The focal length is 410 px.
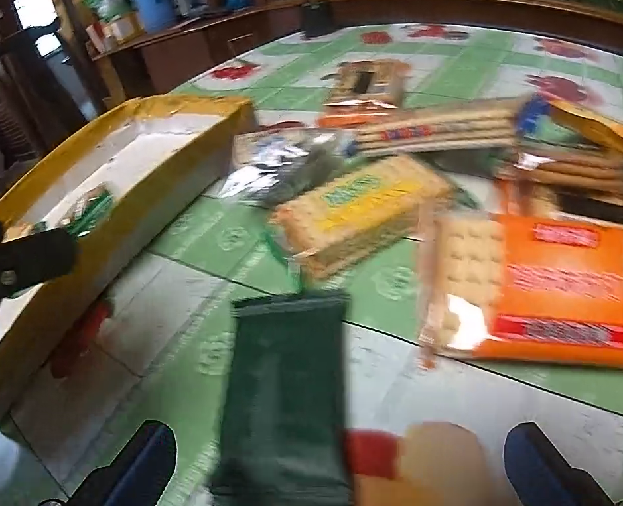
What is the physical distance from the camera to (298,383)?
0.147 meters

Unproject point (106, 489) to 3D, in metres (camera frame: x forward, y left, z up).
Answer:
(0.068, 0.045, -0.048)

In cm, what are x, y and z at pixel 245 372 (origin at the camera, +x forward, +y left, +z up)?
(15.7, 2.7, -4.7)

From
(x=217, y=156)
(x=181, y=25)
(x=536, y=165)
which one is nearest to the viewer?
(x=536, y=165)

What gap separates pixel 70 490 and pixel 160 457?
0.325 ft

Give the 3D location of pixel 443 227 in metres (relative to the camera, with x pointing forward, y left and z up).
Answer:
(0.159, -0.053, 0.011)

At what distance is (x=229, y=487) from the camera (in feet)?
0.408

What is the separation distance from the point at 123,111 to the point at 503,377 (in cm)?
41.9

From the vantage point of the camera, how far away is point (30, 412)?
17.1 centimetres

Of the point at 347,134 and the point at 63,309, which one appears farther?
the point at 347,134

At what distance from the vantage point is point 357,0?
3.799 feet

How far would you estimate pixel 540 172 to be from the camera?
17.8 centimetres

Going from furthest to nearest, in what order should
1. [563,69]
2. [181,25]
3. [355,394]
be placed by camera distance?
[181,25] → [563,69] → [355,394]

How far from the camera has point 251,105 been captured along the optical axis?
11.84 inches

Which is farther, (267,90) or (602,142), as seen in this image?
(267,90)

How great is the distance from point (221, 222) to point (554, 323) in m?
0.194

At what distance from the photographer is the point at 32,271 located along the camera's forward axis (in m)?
0.126

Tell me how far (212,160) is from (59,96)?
954 millimetres

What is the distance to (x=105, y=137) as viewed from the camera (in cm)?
38.3

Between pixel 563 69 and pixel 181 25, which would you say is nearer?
pixel 563 69

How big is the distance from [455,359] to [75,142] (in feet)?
1.297

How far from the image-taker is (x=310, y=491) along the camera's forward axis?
0.390 ft

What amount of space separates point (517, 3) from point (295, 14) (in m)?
0.756
